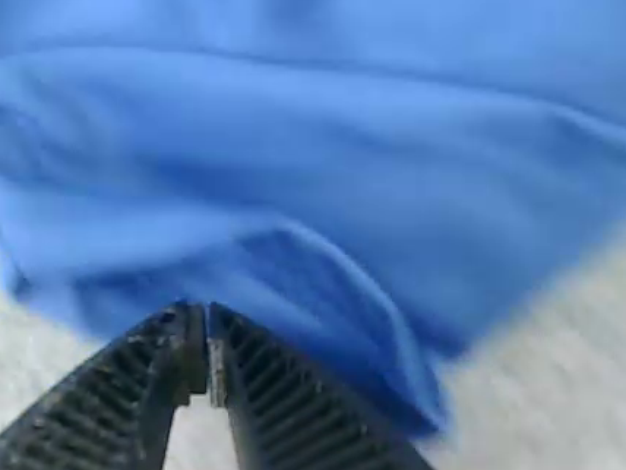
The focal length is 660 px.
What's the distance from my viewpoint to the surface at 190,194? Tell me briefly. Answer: The distance from the camera to the surface at 190,194 is 123 mm.
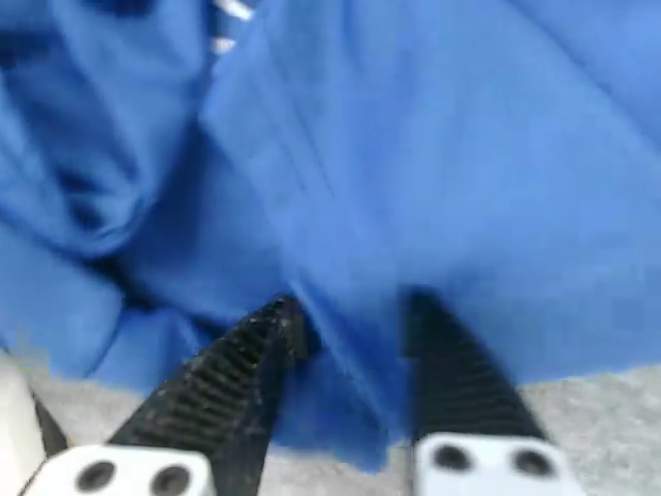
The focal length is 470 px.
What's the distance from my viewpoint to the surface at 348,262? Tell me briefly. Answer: The distance from the camera to the surface at 348,262 is 123 mm.
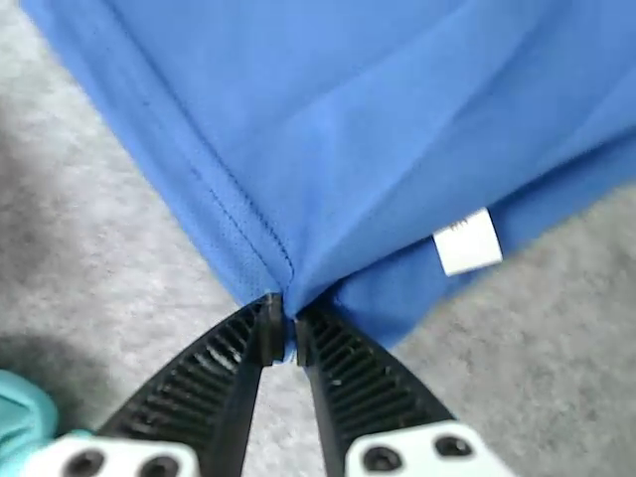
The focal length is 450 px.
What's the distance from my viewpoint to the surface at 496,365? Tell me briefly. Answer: The distance from the camera to the surface at 496,365 is 134 mm.
